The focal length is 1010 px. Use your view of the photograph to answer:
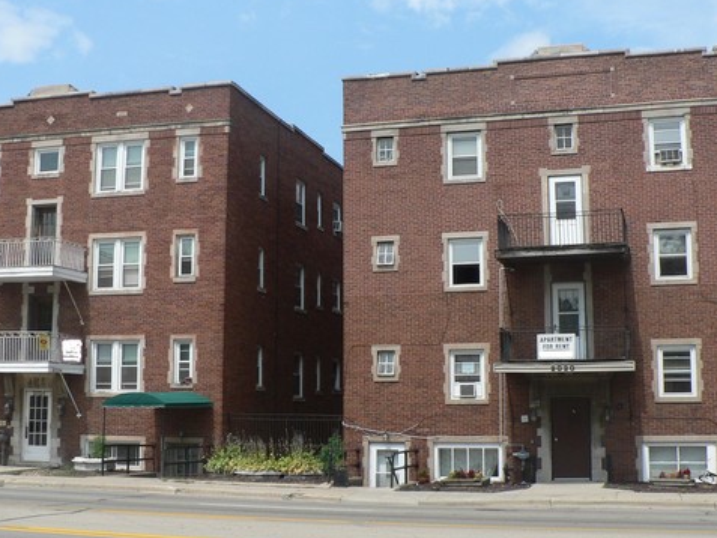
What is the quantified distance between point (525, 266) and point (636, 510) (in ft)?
28.8

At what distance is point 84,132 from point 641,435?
767 inches

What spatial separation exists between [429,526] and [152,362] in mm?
16694

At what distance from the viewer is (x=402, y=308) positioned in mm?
28568

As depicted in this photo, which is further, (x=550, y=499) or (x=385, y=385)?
(x=385, y=385)

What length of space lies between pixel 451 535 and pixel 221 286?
1739 centimetres

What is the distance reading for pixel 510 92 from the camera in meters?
28.4

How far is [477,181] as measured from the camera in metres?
28.5

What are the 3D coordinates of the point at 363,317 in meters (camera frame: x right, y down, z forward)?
(0.13, 1.39, 28.81)

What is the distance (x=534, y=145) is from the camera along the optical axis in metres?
28.2

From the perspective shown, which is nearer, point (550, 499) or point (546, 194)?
point (550, 499)

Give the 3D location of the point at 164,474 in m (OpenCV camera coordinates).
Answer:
(-5.72, 6.05, 29.87)

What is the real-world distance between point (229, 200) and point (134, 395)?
274 inches

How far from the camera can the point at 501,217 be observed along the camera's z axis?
91.2 ft

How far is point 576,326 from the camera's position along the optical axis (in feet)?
89.6

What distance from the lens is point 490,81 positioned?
28.6 m

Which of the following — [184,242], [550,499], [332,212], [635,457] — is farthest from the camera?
[332,212]

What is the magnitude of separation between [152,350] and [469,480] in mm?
11155

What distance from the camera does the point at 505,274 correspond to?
2780 centimetres

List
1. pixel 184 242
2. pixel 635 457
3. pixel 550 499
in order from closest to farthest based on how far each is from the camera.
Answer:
pixel 550 499, pixel 635 457, pixel 184 242

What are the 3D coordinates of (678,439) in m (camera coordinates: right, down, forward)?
(8.21, 4.38, 26.27)

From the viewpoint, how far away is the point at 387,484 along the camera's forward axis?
1099 inches

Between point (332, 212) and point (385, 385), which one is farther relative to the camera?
point (332, 212)
